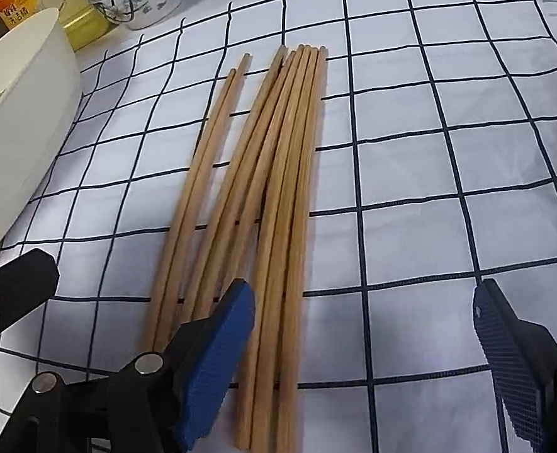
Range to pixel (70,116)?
roughly 0.281 m
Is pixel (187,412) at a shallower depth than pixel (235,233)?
yes
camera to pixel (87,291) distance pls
roughly 0.200 m
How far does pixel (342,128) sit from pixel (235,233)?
roughly 0.078 m
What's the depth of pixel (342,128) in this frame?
roughly 0.200 m
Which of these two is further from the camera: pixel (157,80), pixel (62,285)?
pixel (157,80)
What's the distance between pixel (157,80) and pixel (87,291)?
roughly 0.172 m
